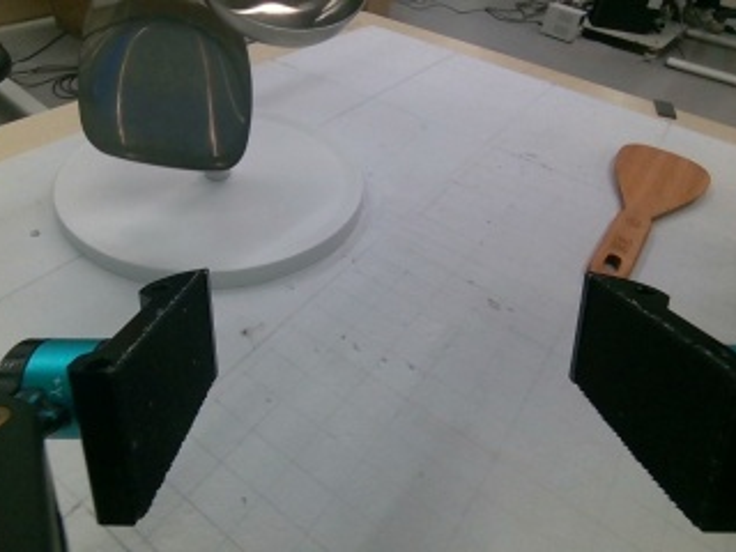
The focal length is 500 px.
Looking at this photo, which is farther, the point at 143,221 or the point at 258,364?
the point at 143,221

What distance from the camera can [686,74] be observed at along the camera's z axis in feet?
8.967

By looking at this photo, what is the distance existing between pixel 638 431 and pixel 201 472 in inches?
6.97

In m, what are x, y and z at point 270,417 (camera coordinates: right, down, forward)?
(-0.046, 0.066, 0.229)

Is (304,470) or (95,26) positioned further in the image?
(95,26)

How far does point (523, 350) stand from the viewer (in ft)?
0.918

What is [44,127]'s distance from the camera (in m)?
0.393

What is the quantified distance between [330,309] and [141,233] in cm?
12.3

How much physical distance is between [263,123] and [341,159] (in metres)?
0.082

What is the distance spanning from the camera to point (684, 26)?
3.045 meters

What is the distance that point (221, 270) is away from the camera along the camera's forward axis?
279 millimetres

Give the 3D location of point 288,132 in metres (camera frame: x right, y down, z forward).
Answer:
(-0.065, -0.117, 0.405)

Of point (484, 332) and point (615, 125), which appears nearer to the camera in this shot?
point (484, 332)

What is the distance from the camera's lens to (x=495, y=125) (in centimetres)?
48.7

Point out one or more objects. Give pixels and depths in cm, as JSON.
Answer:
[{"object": "wooden spatula", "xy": [647, 201], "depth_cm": 40.2}]

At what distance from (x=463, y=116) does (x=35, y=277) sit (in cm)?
38.9

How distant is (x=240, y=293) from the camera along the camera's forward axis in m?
0.284

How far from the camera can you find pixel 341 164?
0.377 meters
